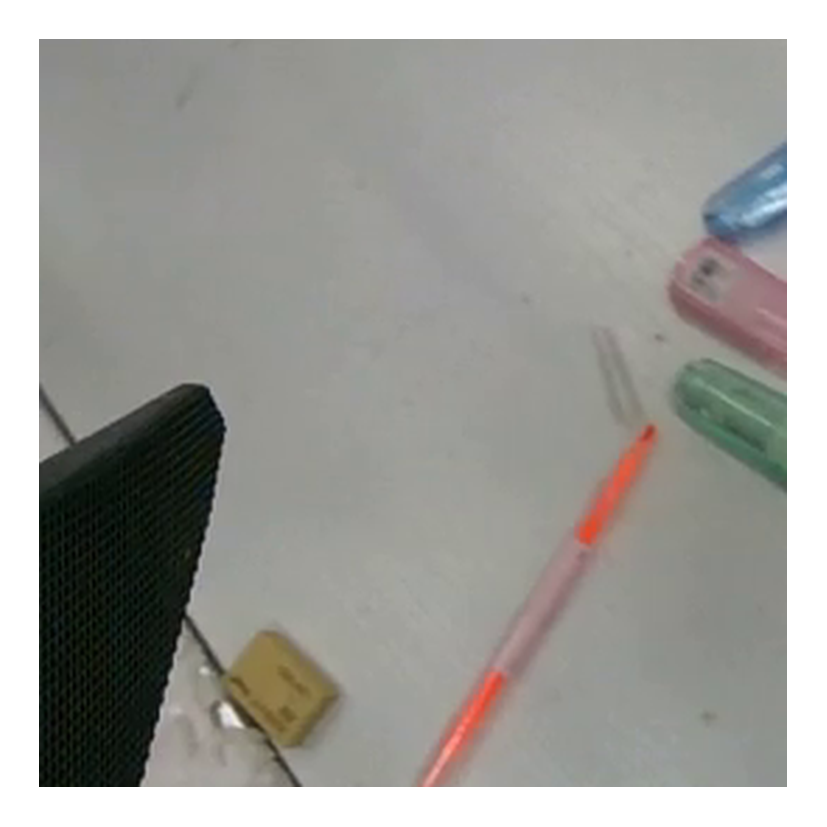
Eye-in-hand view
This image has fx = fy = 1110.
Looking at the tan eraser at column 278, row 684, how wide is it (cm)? 3.5
